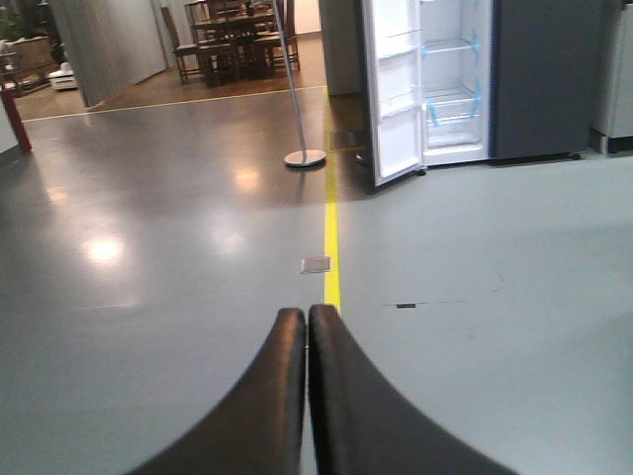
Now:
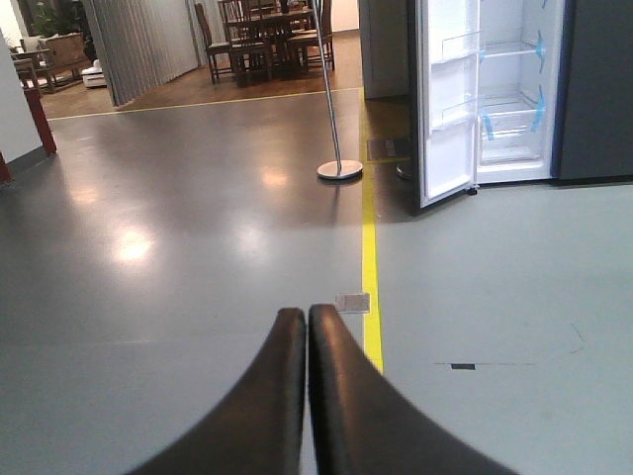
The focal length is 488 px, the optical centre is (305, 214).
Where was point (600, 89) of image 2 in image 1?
[526, 79]
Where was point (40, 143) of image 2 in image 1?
[15, 143]
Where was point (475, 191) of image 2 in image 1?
[424, 172]
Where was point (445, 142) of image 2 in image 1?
[394, 127]
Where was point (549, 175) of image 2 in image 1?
[487, 156]
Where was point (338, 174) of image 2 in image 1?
[304, 162]
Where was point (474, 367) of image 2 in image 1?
[415, 306]
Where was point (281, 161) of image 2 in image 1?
[250, 153]
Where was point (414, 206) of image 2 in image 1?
[371, 186]
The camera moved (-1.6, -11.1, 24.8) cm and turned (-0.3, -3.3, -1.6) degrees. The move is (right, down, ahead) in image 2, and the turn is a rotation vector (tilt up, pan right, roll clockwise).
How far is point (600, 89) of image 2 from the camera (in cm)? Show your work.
In image 1: (526, 79)
Lens distortion: small
Corrected for the turn = (526, 79) rotated by (0.3, 3.3, 1.6) degrees = (565, 79)
Shift in x = 565 - 600 = -35 px
Pixels from centre = 565 - 305 = 260 px
Depth = (focal length · move right - pixels from centre · move ahead) / shift = (488 · (-1.6) - 260 · 24.8) / (-35) = (-780.8 - 6448) / (-35) = -7228.8 / (-35) = 206.5 cm
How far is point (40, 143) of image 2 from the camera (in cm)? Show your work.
In image 1: (15, 143)
Lens distortion: small
Corrected for the turn = (15, 143) rotated by (0.3, 3.3, 1.6) degrees = (54, 135)
Shift in x = 54 - 40 = 14 px
Pixels from centre = 54 - 305 = -251 px
Depth = (focal length · move right - pixels from centre · move ahead) / shift = (488 · (-1.6) - (-251) · 24.8) / 14 = (-780.8 - (-6224.8)) / 14 = 5444 / 14 = 388.9 cm
